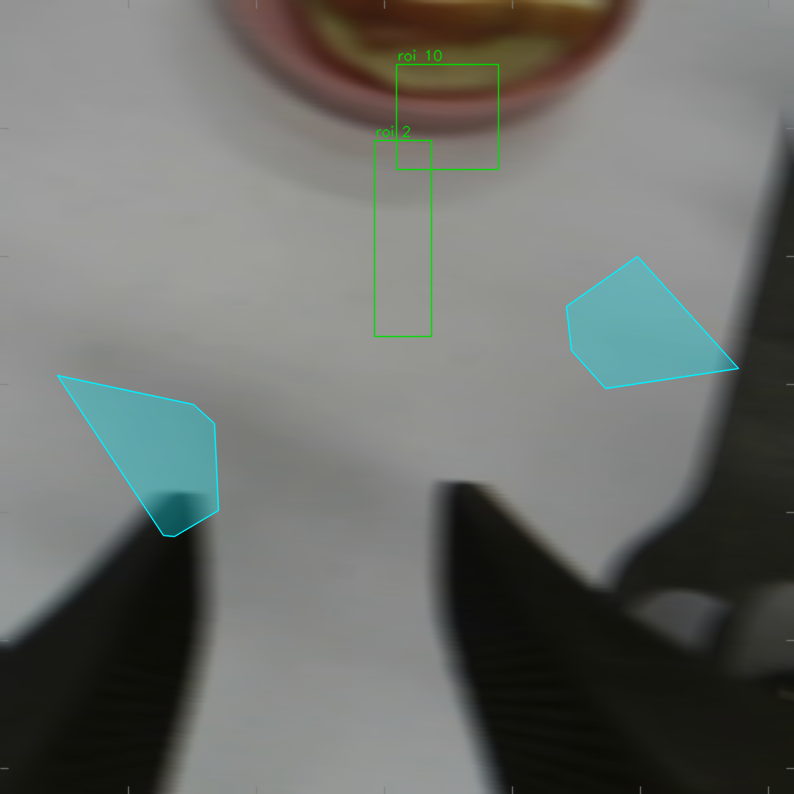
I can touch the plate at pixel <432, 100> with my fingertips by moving 5.4 cm right, 5.1 cm up and 28.4 cm forward.
